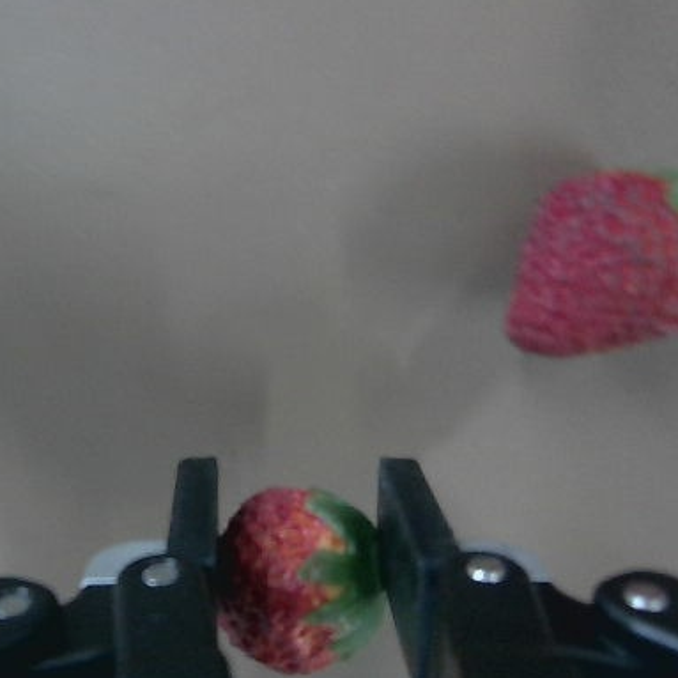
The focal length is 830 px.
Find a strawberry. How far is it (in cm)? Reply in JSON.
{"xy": [622, 266], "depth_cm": 13.1}
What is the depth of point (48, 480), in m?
0.185
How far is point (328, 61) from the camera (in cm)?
15.1
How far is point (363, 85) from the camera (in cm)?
15.2
